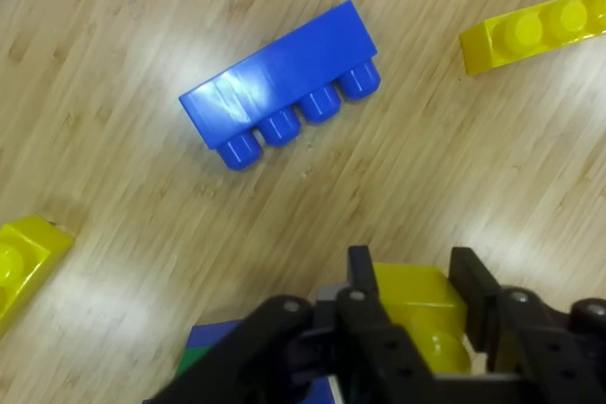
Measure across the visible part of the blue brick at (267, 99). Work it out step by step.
Physical size ≈ 12.5 cm
Endpoints: (203, 137), (371, 39)
Size in the image = √((371 − 203)² + (137 − 39)²) = 194 px
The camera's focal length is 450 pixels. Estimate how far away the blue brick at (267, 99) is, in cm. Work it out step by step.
Distance from the camera = focal length × physical size ÷ size in the image = 450 × 12.5 ÷ 194 = 29.0 cm
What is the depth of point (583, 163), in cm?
36.5
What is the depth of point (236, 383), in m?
0.090
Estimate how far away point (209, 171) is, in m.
0.318
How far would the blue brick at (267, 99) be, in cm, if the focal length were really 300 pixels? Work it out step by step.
Distance from the camera = focal length × physical size ÷ size in the image = 300 × 12.5 ÷ 194 = 19.3 cm
